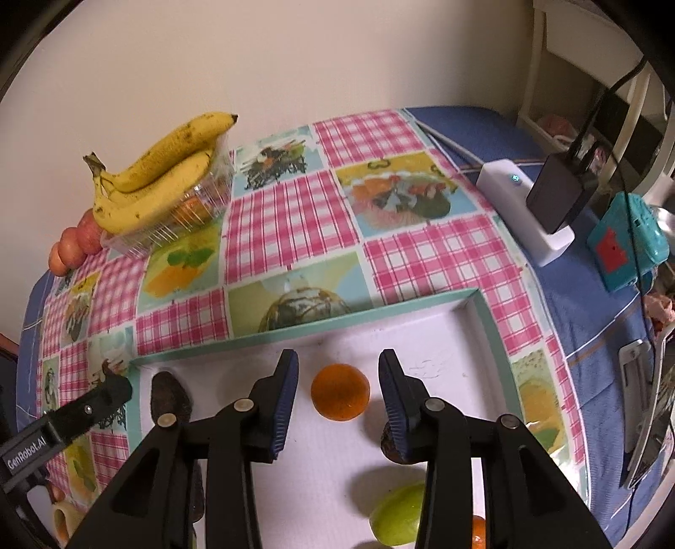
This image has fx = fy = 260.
Is the separation between the spot at (408, 126) and the camera under 0.1 metres? Yes or no? Answer: No.
Tell me how far into the scene the spot at (548, 267) sits, measured from the camera. Measure in metres. Answer: Depth: 0.180 metres.
Find the depth of the spot at (425, 123). Measure in metres. Answer: The spot at (425, 123) sits about 0.291 metres away.
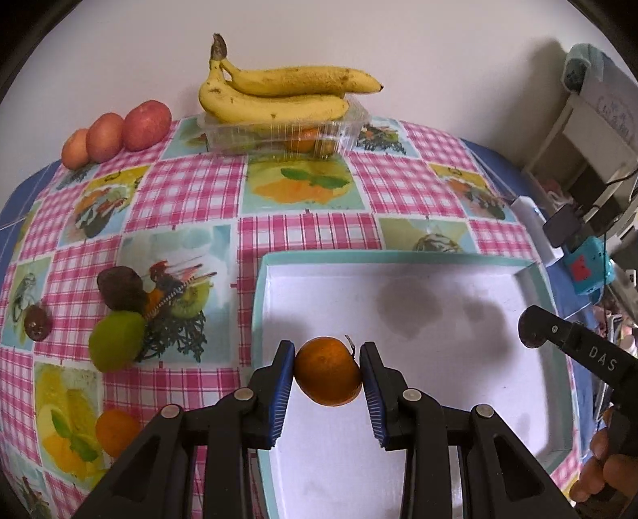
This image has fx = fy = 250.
Is the separation between the spot at (458, 291) and the camera under 0.13 metres? Yes or no? Answer: No.
Tell me how far into the scene the spot at (189, 446) sits, measured from the camera. Measure in metres. Answer: Depth: 0.052 metres.
Find the depth of the spot at (383, 218). Measure in metres. Answer: The spot at (383, 218) sits about 0.227 metres away.
